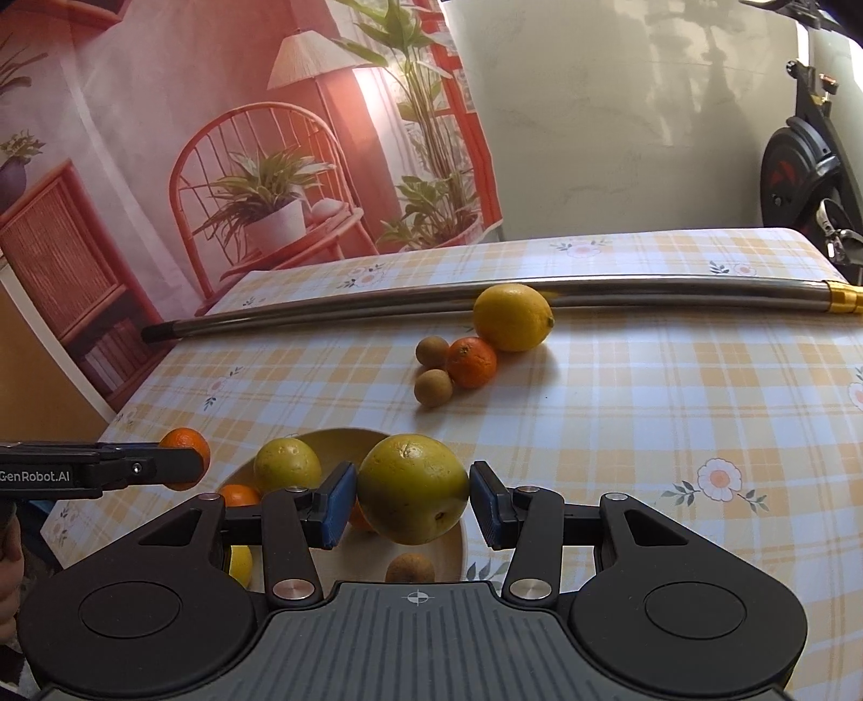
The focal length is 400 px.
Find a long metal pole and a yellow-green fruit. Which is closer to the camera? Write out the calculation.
Long metal pole: at (597, 290), depth ≈ 31.4 cm
Yellow-green fruit: at (411, 483), depth ≈ 13.2 cm
Depths: 13.2 < 31.4
Closer to the camera: yellow-green fruit
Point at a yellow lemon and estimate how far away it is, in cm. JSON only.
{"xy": [241, 556], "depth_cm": 21.2}
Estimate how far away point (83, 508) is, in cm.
33.6
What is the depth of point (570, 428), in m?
0.25
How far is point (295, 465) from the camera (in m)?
0.25
